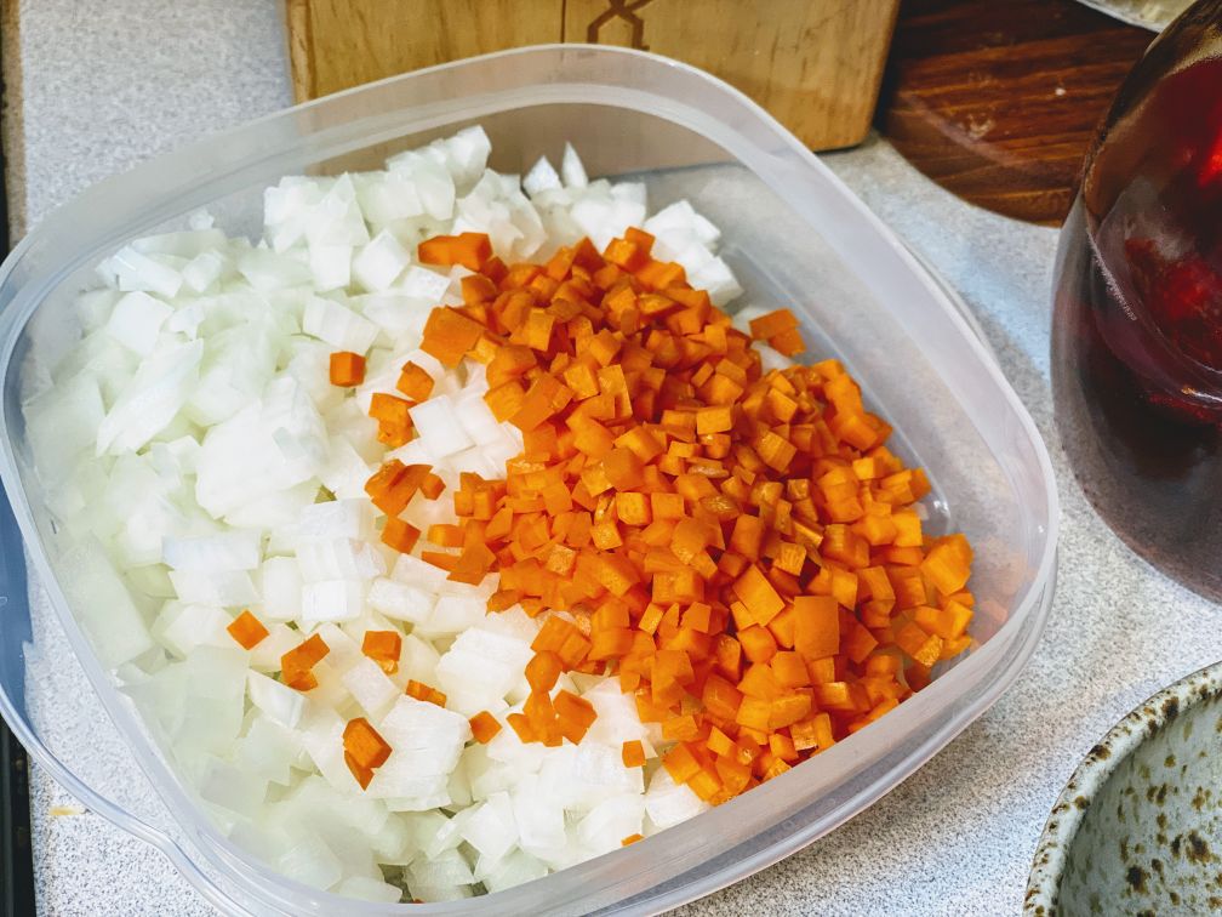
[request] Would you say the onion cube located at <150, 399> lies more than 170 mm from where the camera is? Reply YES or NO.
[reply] YES
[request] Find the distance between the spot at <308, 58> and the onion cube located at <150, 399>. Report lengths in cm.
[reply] About 7.7 cm apart.
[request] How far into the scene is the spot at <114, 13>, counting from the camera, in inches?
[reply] Its depth is about 16.2 in.
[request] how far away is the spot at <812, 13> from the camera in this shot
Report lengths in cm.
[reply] 37.1 cm from the camera.
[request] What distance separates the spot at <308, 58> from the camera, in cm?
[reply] I'd estimate 35.6 cm.
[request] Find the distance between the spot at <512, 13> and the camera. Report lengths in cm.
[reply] Its depth is about 36.2 cm.
